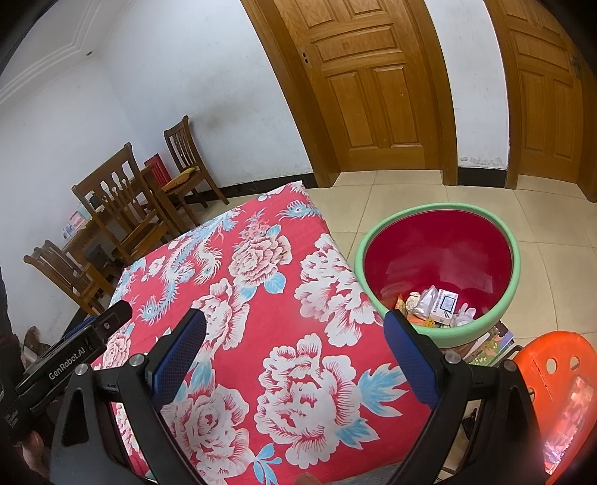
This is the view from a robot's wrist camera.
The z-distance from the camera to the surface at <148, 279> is 46.2 centimeters.
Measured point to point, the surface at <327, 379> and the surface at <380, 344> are 6.2 centimeters apart.
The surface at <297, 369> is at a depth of 21.2 centimeters.
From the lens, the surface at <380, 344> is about 20.1 centimeters away.
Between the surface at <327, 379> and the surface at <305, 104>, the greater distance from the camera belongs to the surface at <305, 104>.
